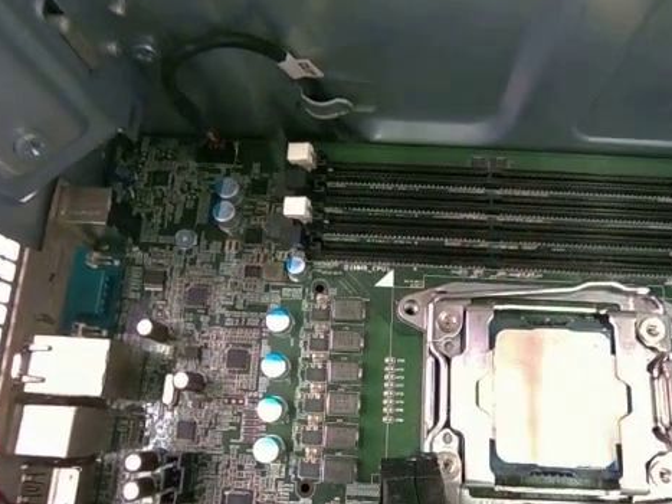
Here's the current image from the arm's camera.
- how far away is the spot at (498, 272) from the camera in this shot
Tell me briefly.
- Close to 19.9 cm.
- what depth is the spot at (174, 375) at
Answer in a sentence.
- I'd say 18.5 cm.
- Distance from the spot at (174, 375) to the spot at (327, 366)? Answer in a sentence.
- I'd say 4.9 cm.
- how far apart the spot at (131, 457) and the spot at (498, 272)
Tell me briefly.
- About 13.4 cm, straight-line.
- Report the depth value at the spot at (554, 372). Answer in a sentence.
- It's roughly 18.1 cm from the lens.
